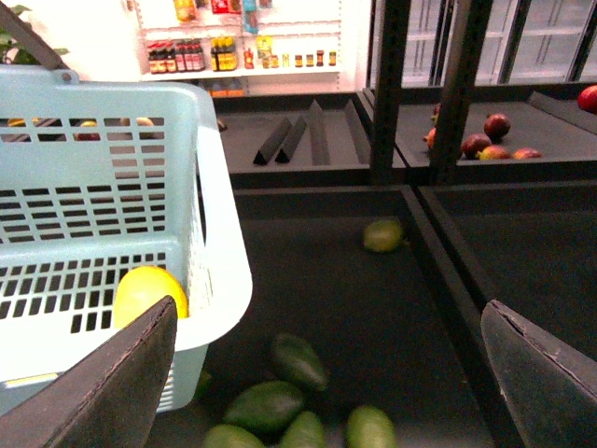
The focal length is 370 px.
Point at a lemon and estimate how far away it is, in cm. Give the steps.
Pixel: (144, 285)
Edges: (115, 299), (182, 289)
Size in pixels = √((182 − 115)² + (299 − 289)²) = 68 px
Real size ≈ 5.8 cm
Distance from the camera = focal length × real size ÷ size in pixels = 370 × 5.8 ÷ 68 = 31.6 cm
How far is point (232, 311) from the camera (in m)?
0.187
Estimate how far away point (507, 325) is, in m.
0.088
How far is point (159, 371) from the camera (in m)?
0.089
